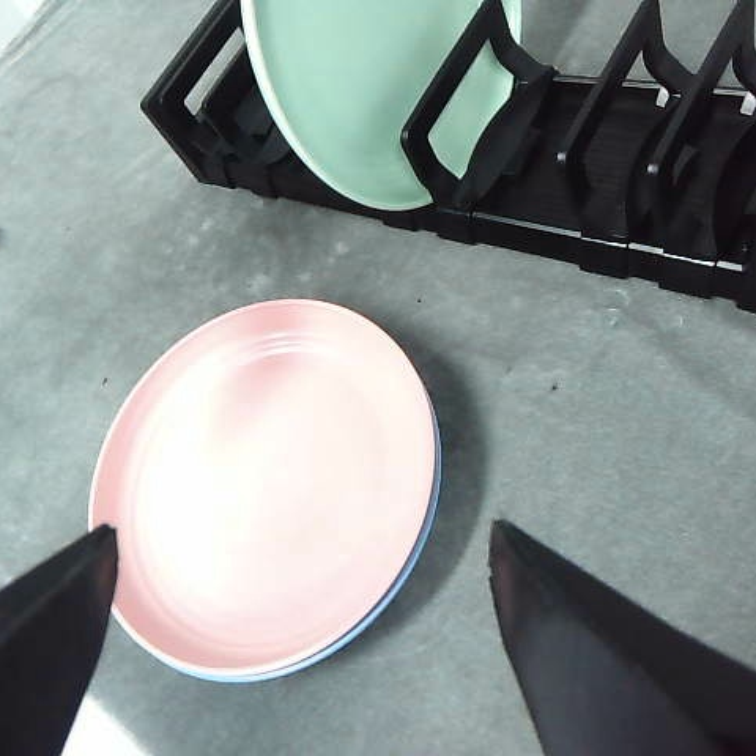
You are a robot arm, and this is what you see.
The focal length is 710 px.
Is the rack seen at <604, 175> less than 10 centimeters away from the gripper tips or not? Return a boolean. false
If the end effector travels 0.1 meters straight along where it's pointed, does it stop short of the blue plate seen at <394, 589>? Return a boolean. true
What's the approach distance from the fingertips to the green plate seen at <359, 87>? 31.7 centimeters
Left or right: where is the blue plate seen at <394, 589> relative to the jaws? right
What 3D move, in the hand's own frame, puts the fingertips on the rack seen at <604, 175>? right 16.0 centimeters, then up 3.4 centimeters, then forward 28.5 centimeters
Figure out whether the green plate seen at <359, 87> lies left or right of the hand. right
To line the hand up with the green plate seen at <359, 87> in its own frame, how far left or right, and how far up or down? right 3.2 centimeters, then up 7.8 centimeters
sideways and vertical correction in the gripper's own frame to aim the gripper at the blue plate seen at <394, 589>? right 4.1 centimeters, then down 13.1 centimeters
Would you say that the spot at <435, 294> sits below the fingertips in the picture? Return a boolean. false
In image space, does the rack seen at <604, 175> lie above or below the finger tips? above
